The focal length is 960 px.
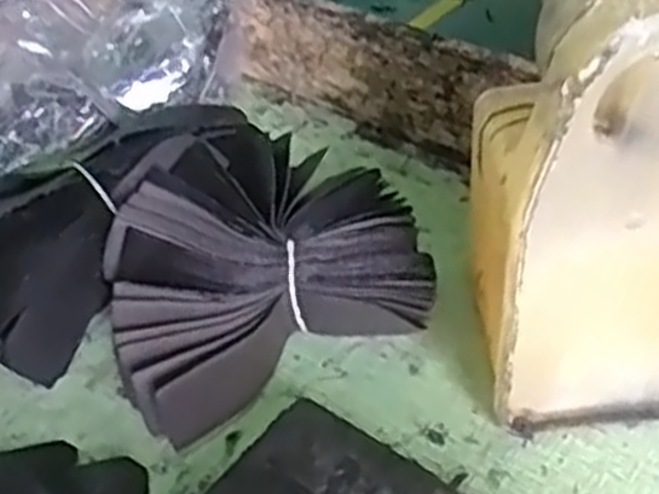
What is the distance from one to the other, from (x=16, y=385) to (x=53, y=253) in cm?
7.5

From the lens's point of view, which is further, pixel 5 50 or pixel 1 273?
pixel 5 50

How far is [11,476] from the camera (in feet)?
1.394

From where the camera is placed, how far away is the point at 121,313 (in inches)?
18.50

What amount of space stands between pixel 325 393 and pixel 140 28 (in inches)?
11.39

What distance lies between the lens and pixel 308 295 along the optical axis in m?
0.490

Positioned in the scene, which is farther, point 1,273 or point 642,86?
point 1,273

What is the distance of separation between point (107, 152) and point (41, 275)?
85 millimetres

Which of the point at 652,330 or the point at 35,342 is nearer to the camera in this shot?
the point at 652,330

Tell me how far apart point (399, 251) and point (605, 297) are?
11.4cm

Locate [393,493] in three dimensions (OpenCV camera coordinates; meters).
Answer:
(0.027, 0.103, 0.400)

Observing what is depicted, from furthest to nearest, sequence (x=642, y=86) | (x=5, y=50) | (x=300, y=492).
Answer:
(x=5, y=50) → (x=300, y=492) → (x=642, y=86)

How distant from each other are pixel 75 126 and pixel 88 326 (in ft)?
0.599

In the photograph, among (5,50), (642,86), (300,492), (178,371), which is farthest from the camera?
(5,50)

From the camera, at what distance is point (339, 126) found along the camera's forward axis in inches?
25.42

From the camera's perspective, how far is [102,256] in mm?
514

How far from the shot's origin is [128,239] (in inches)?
20.11

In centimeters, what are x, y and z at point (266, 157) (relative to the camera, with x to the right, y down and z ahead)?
(-3.6, -5.1, 55.0)

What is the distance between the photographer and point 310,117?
0.653 metres

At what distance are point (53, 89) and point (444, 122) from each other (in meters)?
0.258

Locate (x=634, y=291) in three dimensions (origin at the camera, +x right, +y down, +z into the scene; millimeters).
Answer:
(132, 19, 416)

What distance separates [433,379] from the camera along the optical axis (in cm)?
48.0

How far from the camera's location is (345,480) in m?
0.407
